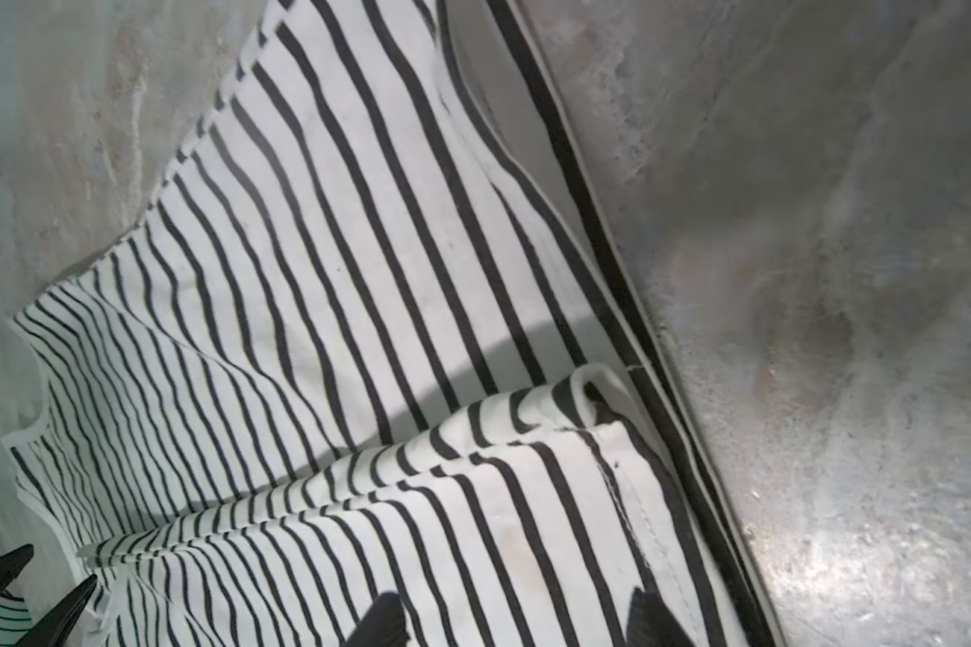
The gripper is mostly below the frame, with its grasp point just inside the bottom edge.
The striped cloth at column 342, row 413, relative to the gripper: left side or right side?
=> left
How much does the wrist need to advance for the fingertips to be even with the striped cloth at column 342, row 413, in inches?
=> 4.4
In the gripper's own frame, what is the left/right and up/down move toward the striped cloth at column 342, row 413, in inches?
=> left by 2.7 and down by 1.3
